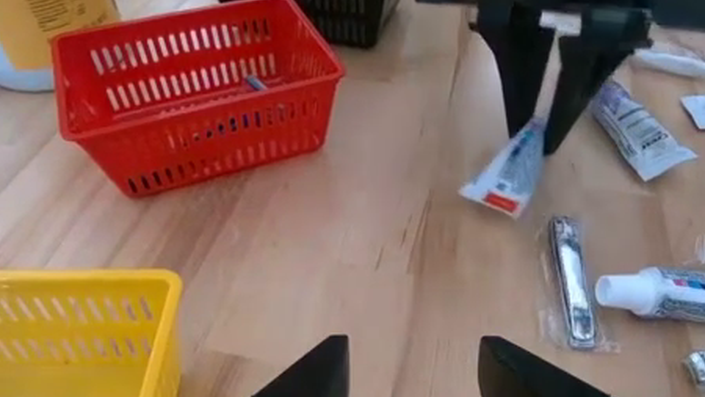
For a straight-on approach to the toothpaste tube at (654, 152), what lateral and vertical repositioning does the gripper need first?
right: 167 millimeters / up: 19 millimeters
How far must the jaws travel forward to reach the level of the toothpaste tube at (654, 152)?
227 millimeters
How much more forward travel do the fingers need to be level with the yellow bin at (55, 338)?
99 millimeters
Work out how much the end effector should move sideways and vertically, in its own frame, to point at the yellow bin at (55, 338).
left: 147 millimeters / down: 45 millimeters
